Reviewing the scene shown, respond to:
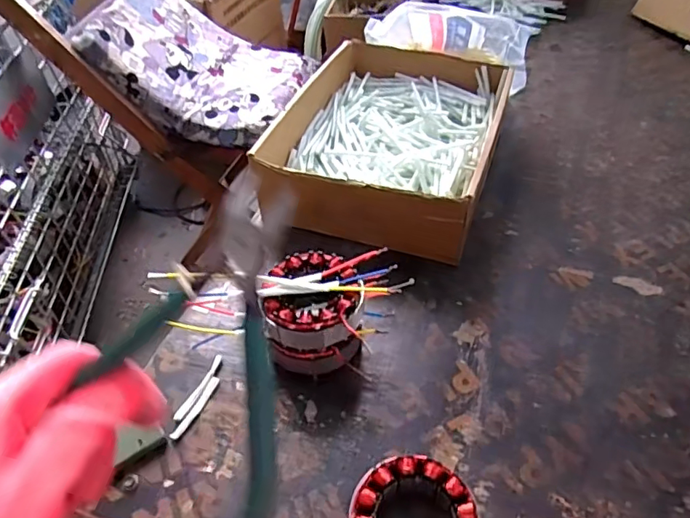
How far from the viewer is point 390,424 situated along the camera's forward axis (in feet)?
1.435

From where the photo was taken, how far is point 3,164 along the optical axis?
2.899 ft

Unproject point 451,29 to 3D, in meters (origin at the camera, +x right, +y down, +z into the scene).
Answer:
(0.152, -0.328, 0.747)

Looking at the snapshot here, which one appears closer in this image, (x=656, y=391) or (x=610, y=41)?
(x=656, y=391)

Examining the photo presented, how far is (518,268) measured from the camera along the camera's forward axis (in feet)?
1.819

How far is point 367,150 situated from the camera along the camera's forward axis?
2.150 ft

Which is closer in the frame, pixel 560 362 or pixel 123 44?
pixel 560 362

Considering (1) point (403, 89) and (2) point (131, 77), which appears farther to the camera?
(2) point (131, 77)

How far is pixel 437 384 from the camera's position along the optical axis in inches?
18.24

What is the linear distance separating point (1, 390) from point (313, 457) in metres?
0.260

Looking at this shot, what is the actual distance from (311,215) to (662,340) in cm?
37.1

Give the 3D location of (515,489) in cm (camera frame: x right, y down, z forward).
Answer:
(13.0, 17.5, 39.6)

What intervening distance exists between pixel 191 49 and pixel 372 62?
58.2 cm

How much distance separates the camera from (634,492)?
0.390 metres

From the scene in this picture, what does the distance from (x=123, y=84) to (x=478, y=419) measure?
92.8 cm

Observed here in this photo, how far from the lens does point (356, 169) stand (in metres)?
0.625

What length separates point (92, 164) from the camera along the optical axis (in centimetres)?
122.5

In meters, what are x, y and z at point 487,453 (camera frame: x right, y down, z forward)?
(0.114, 0.155, 0.416)

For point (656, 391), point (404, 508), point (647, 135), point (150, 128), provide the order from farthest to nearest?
point (150, 128)
point (647, 135)
point (656, 391)
point (404, 508)

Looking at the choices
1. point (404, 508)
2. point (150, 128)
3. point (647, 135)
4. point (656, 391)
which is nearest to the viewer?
point (404, 508)

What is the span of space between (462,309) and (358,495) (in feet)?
0.726

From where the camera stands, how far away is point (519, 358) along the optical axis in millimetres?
477

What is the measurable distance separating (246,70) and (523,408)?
101.2cm
